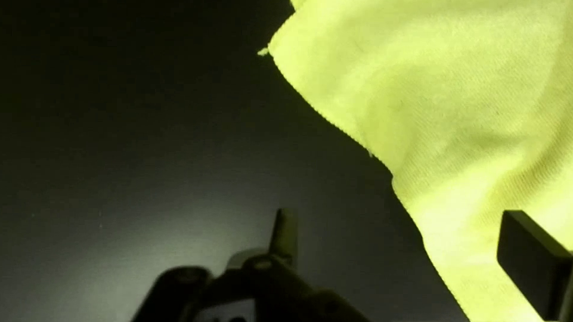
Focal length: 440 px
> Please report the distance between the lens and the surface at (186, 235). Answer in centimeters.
The surface at (186, 235) sits about 31.2 centimetres away.
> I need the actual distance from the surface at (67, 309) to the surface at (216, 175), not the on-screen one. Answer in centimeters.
15.1 centimetres
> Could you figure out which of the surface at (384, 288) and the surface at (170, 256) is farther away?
I think the surface at (170, 256).
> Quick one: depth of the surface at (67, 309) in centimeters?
The camera is 33.0 centimetres from the surface at (67, 309).
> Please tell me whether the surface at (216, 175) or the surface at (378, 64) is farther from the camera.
Probably the surface at (216, 175).
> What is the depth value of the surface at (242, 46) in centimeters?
The surface at (242, 46) sits about 29.4 centimetres away.
